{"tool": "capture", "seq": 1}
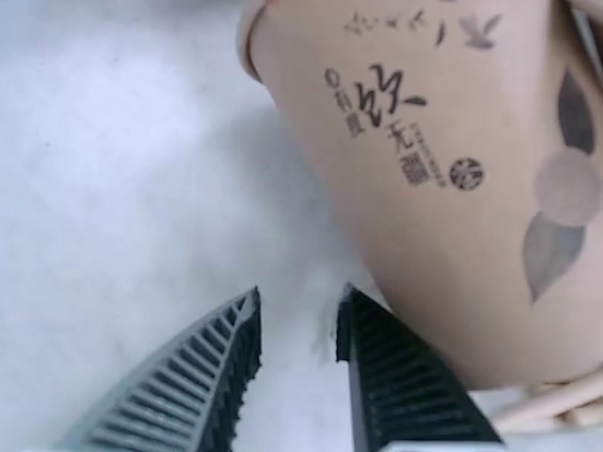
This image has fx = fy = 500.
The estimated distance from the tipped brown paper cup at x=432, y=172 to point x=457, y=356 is 40 millimetres.
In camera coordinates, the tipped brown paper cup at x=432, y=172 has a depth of 91 millimetres.
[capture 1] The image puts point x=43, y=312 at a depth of 137 millimetres.
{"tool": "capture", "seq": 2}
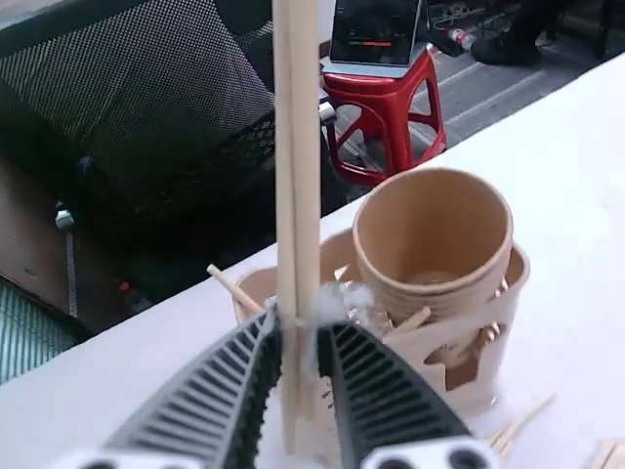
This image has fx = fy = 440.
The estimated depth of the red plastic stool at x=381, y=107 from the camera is 1144 millimetres.
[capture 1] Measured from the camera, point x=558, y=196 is 88 millimetres away.
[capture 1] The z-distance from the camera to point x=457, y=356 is 106 millimetres.
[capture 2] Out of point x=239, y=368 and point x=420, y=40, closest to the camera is point x=239, y=368.
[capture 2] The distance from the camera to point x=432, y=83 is 1228 millimetres.
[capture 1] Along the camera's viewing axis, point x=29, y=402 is 136 millimetres out.
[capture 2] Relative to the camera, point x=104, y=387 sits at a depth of 382 millimetres.
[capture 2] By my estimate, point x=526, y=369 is 309 millimetres from the camera.
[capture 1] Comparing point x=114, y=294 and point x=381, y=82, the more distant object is point x=114, y=294.
